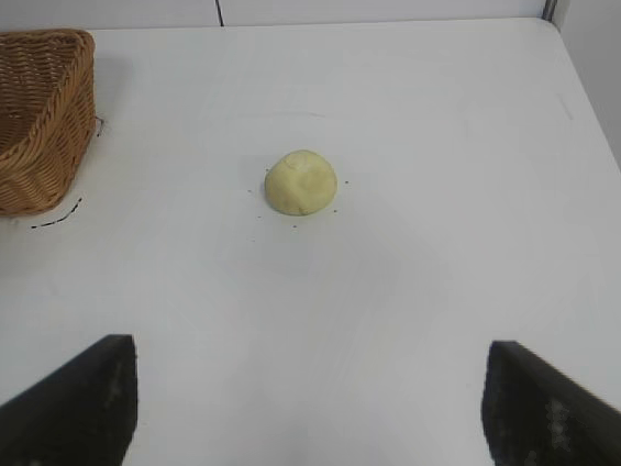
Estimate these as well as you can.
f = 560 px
Prompt: Tell me how far into the scene the surface at (391, 76) sits, measured from the camera. A rough figure will do.
Response: 63 centimeters

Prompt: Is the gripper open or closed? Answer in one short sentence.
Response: The gripper is open.

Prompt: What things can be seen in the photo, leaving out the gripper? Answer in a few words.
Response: A brown wicker basket, a rounded pale yellow object, a white table

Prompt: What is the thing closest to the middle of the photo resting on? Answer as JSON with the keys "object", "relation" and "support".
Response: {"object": "rounded pale yellow object", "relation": "on", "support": "white table"}

